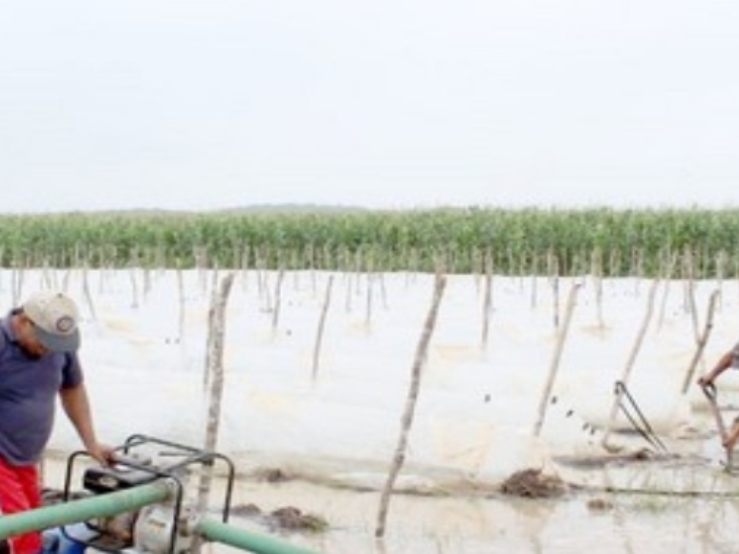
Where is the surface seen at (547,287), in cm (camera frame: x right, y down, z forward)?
(258, 15, 1883)

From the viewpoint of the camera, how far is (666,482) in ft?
25.6

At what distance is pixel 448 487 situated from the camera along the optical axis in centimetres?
772

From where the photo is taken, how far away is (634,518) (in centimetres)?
699

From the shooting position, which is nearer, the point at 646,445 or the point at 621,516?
the point at 621,516

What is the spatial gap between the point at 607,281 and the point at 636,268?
2967mm

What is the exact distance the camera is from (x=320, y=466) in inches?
325

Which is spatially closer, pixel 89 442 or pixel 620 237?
pixel 89 442

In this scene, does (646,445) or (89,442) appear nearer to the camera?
(89,442)

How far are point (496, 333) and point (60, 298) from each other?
8.27 m

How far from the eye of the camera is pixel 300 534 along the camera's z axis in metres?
6.87

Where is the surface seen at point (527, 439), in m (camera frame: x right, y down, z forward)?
(0.94, 0.97, 7.74)

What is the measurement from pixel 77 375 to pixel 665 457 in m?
4.66

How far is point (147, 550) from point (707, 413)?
5.90m

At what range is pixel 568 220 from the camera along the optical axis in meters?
24.2

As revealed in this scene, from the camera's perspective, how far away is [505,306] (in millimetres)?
15971

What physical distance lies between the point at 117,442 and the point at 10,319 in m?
4.26

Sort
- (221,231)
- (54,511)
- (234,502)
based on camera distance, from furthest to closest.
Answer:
(221,231) > (234,502) > (54,511)

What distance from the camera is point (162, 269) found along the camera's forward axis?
23.7 m

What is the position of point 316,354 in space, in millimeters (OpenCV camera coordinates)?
(-414, 607, 10255)

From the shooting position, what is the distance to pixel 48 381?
485cm

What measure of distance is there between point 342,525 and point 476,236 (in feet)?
58.4

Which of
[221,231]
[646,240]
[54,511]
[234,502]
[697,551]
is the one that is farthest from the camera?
[221,231]
